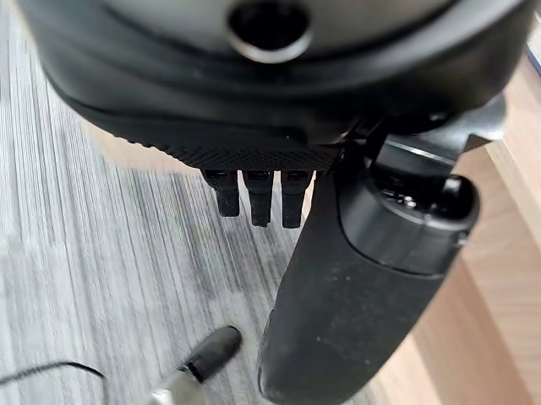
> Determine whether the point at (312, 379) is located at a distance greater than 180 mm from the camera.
no
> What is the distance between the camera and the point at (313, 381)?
The depth at the point at (313, 381) is 80 mm.
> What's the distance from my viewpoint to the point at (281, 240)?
The z-distance from the camera to the point at (281, 240) is 616 mm.
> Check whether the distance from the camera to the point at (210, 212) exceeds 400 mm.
yes
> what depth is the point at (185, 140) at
From where the picture was taken, the point at (185, 140) is about 63 mm away.
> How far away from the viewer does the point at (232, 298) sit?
The z-distance from the camera to the point at (232, 298) is 551 mm.
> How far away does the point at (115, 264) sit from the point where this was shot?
From where the picture was taken, the point at (115, 264) is about 513 mm away.
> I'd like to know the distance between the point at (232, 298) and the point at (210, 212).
Straight-line distance, the point at (232, 298) to the point at (210, 212): 199 mm.
